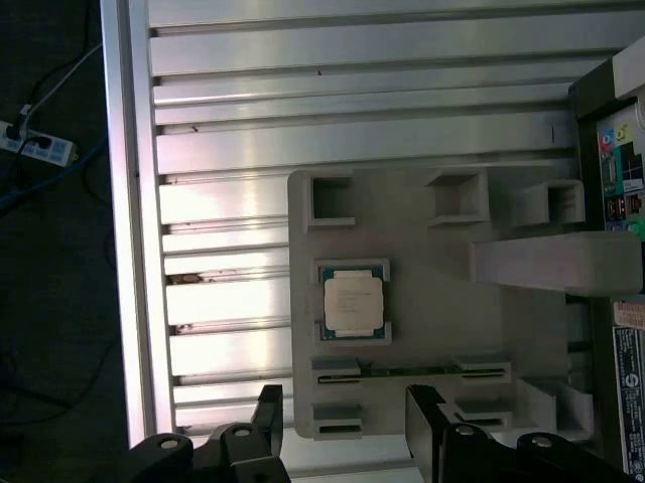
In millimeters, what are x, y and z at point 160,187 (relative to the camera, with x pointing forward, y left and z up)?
(315, 126, 47)

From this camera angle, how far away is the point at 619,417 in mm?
302

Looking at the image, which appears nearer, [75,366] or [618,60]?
[618,60]

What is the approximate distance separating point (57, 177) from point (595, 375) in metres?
1.293

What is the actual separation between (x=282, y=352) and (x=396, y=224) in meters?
0.134

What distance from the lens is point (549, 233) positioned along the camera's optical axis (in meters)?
0.317

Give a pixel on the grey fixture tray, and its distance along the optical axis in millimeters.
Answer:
[432,332], 311 millimeters

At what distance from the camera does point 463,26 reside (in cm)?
32.4

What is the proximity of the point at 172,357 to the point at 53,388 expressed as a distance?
1083 mm

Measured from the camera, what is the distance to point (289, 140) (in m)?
0.318

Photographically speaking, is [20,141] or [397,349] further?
[20,141]

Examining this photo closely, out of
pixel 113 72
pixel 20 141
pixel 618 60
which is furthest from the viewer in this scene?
pixel 20 141

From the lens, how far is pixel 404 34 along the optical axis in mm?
323

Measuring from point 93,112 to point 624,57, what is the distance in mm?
1257

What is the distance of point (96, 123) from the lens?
3.740ft

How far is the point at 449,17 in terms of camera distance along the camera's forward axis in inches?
12.80

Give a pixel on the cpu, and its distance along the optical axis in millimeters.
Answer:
[352, 305], 295 millimeters

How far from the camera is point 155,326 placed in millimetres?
311

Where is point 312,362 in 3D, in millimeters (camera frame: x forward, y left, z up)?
(304, 6, -88)
